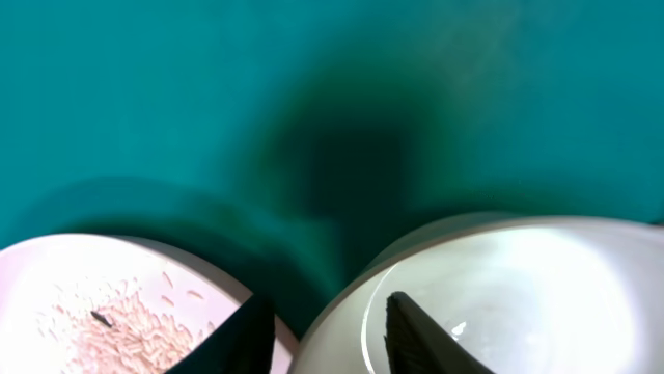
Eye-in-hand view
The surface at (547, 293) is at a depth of 0.108 m.
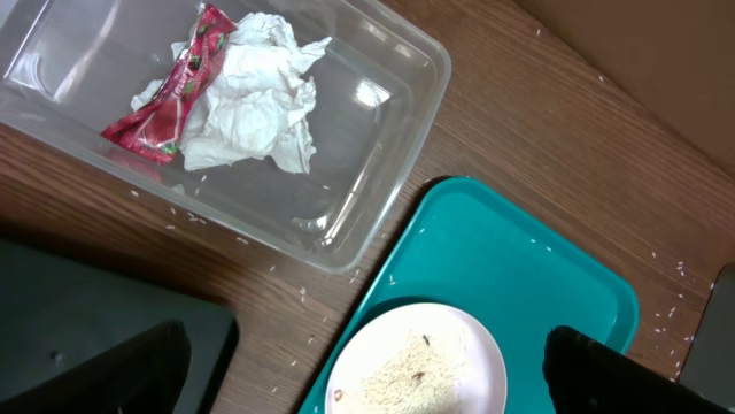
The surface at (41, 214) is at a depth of 0.307 m.
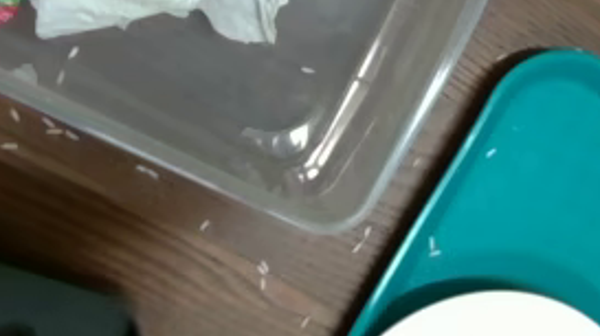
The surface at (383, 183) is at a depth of 0.260 m.
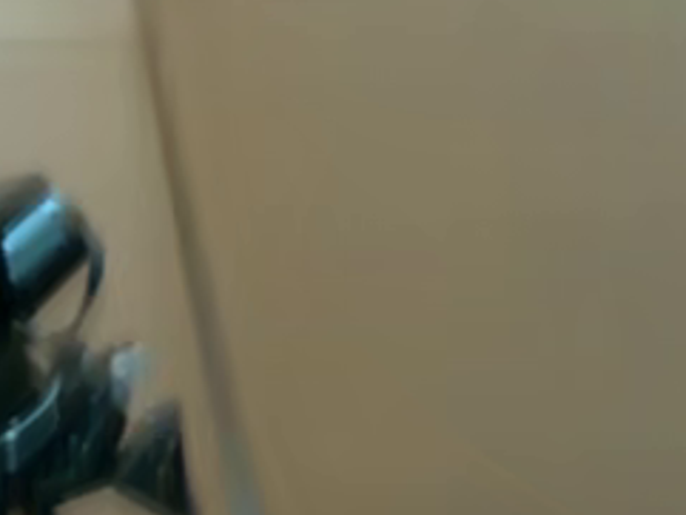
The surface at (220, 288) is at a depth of 1.036 m.
